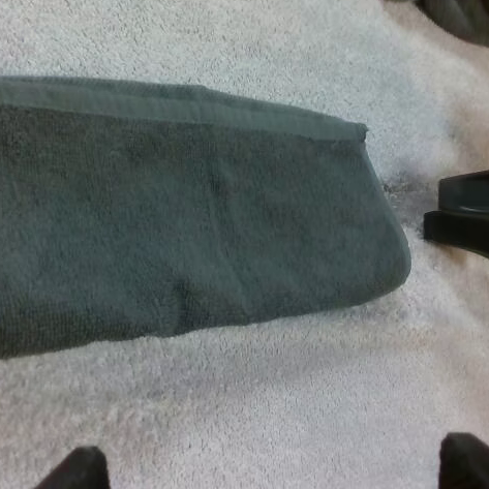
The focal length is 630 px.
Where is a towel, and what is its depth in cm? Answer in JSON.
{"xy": [114, 210], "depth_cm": 30.6}
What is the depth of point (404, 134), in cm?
50.2
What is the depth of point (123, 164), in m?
0.316
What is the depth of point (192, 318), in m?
0.313
